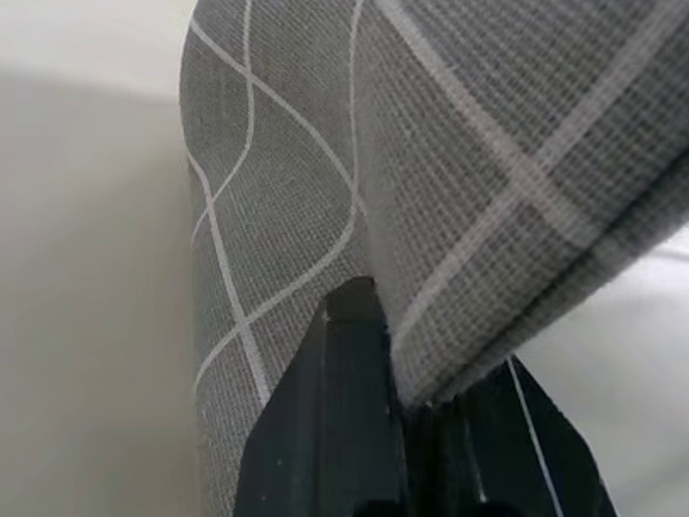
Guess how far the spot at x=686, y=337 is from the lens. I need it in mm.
The spot at x=686, y=337 sits about 225mm away.
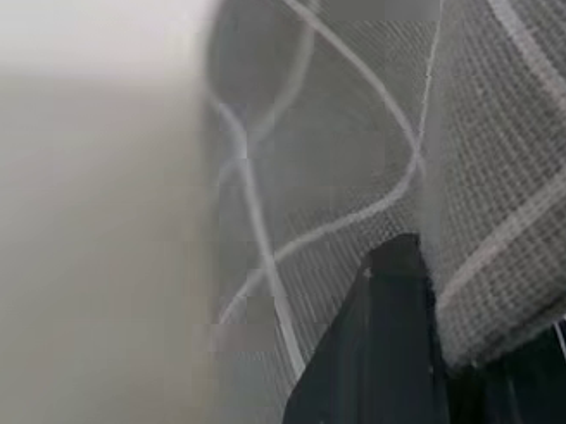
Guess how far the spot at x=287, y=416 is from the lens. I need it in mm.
The spot at x=287, y=416 sits about 62mm away.
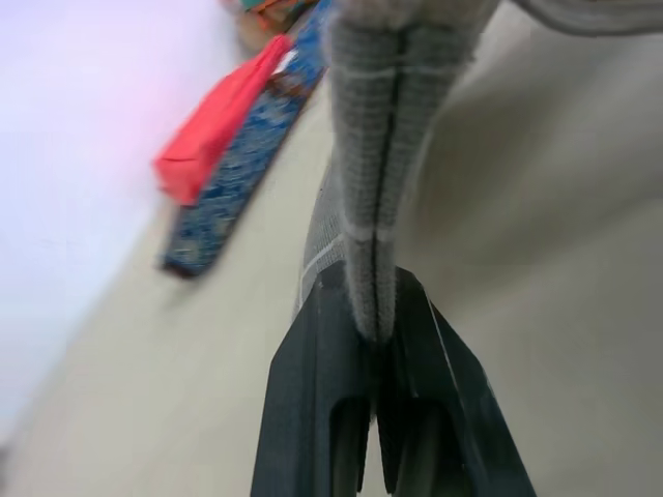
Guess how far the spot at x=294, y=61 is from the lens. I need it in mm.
The spot at x=294, y=61 sits about 409mm away.
